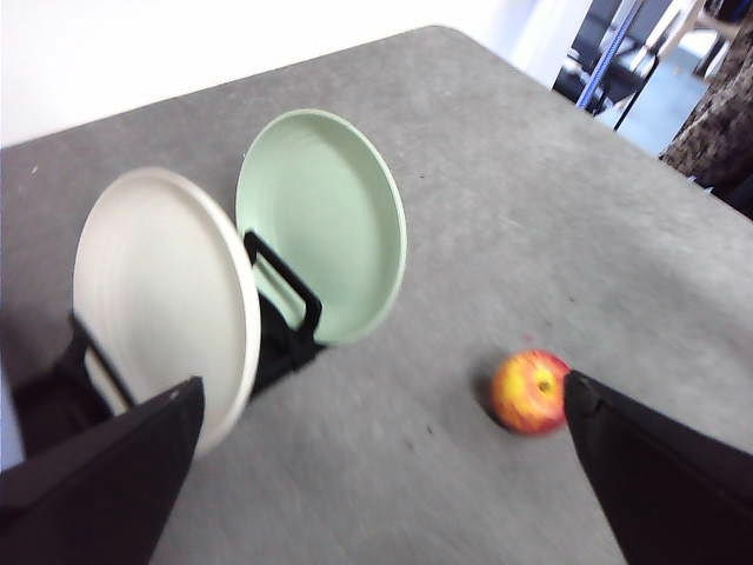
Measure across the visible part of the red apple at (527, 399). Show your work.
True size ≈ 7.4 cm
Opposite edges: (525, 433), (532, 350)
Size in the image = √((532 − 525)² + (433 − 350)²) = 83 px
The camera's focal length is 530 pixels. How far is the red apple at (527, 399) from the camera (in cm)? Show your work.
Distance = focal length × true size / size in the image = 530 × 7.4 / 83 = 47.3 cm
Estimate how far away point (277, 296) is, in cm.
51.8
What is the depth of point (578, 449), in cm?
12.6
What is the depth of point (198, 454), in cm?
43.6
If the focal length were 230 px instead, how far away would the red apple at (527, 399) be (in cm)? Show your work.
Distance = focal length × true size / size in the image = 230 × 7.4 / 83 = 20.5 cm
